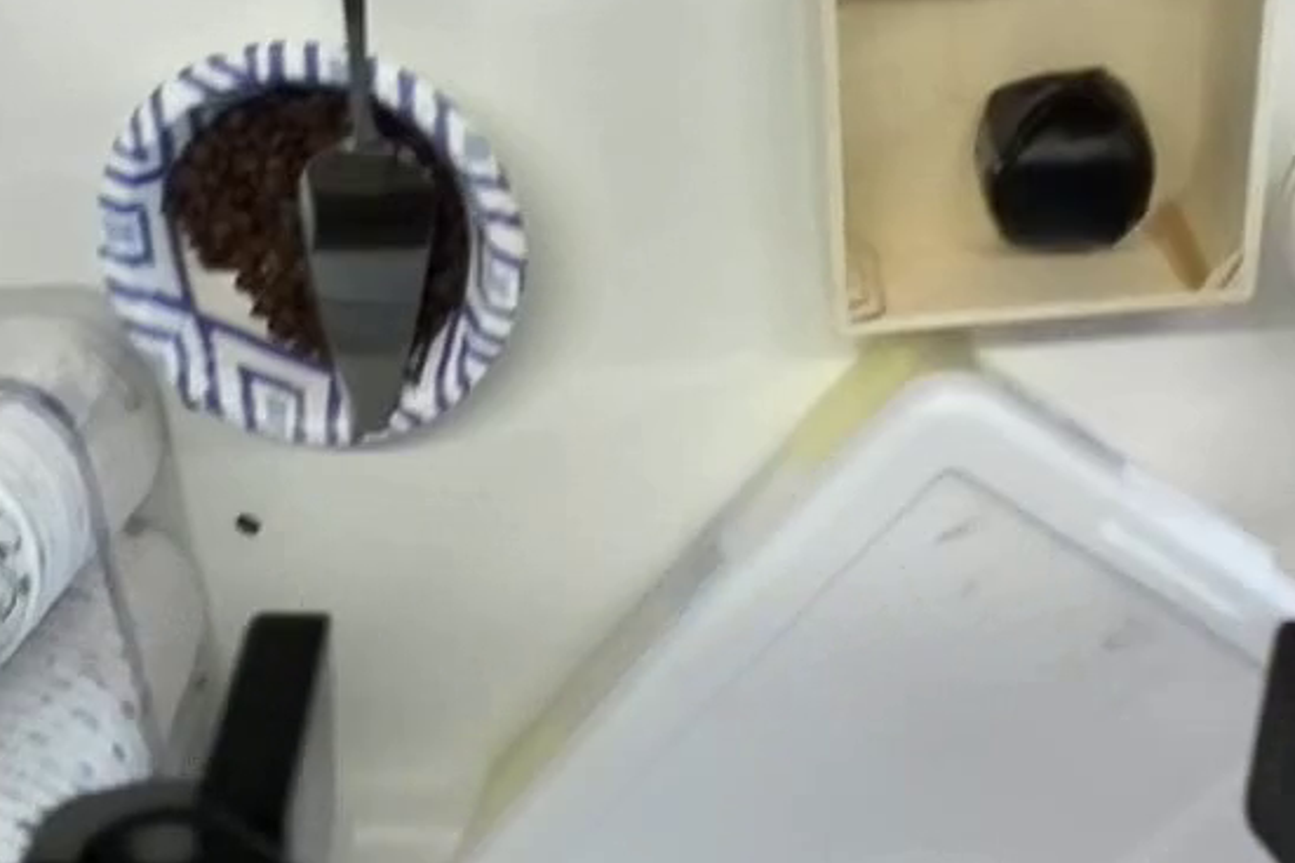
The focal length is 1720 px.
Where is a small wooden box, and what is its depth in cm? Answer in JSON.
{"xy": [910, 95], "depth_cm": 61.0}
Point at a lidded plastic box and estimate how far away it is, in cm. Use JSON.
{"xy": [877, 713], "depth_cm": 60.2}
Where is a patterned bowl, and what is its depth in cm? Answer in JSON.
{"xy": [229, 363], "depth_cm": 69.0}
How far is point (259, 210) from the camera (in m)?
0.67
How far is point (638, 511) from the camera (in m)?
0.73
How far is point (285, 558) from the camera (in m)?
0.77
